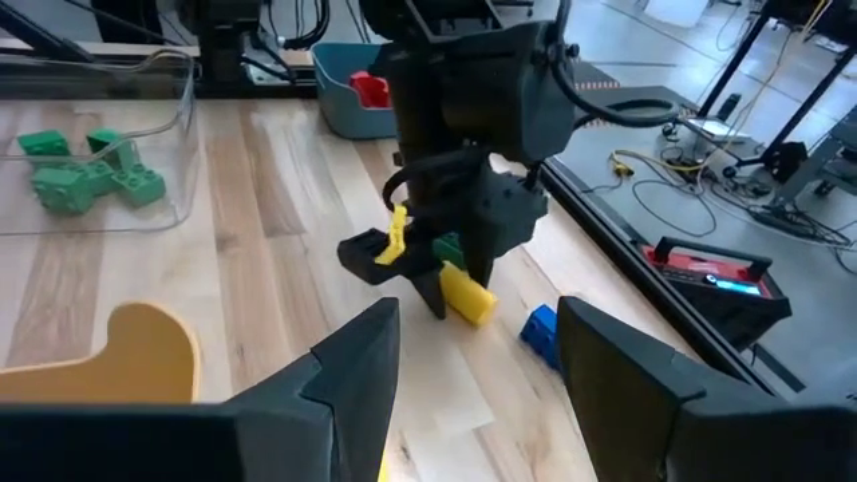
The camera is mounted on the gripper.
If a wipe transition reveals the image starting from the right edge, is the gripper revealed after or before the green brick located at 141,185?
before
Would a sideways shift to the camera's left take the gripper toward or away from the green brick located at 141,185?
toward
